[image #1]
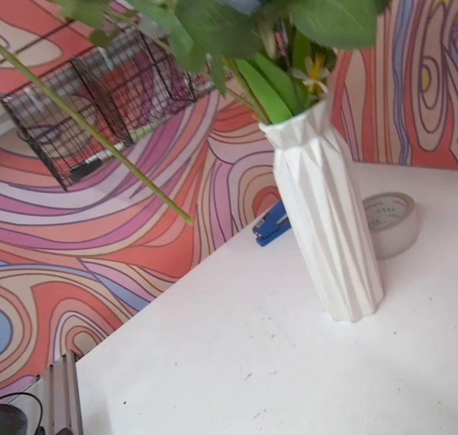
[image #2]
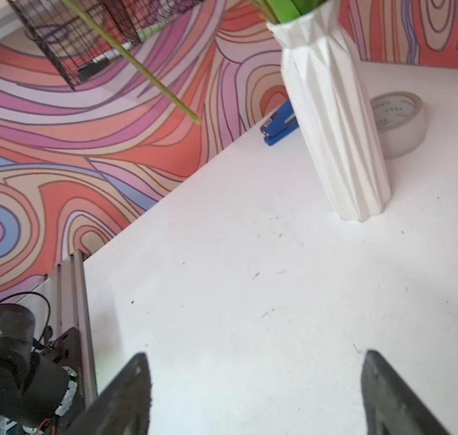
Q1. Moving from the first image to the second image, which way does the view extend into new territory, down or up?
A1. Down

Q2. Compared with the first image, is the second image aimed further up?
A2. No

